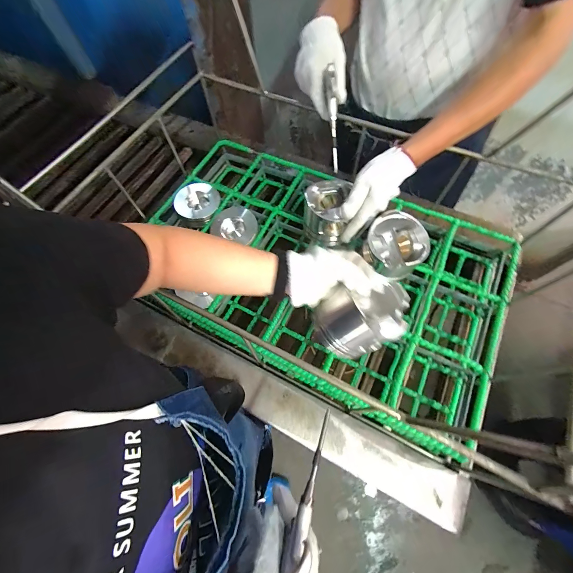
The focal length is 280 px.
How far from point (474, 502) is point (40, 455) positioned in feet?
4.53

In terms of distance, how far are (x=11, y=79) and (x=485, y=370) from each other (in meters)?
1.84

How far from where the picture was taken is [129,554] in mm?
177

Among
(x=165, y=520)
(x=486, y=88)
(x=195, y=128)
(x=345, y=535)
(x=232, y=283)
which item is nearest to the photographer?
(x=165, y=520)

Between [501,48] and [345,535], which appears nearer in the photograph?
[501,48]

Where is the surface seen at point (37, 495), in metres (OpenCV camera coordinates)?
(-0.133, 0.112, 0.148)

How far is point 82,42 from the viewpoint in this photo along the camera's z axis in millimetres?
1033

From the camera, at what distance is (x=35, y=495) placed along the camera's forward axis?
147 millimetres

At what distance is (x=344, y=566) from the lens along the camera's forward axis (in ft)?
3.21

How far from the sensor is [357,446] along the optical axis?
52.2cm

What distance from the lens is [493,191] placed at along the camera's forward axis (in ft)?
3.64

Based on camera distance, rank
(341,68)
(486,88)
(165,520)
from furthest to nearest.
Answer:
(341,68) → (486,88) → (165,520)

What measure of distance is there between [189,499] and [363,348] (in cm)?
27.7

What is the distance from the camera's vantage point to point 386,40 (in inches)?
19.93

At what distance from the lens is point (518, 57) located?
0.40 metres

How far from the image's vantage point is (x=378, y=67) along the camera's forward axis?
0.55 metres

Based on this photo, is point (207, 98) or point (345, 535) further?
point (345, 535)

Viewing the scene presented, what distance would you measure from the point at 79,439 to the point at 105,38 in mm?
1397

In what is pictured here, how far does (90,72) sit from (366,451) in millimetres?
1688

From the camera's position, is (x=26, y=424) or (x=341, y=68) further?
(x=341, y=68)

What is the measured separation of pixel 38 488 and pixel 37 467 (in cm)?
1.1

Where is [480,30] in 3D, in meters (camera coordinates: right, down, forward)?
(0.316, -0.416, 0.449)

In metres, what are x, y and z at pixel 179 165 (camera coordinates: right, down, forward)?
(-0.358, -0.403, 0.923)
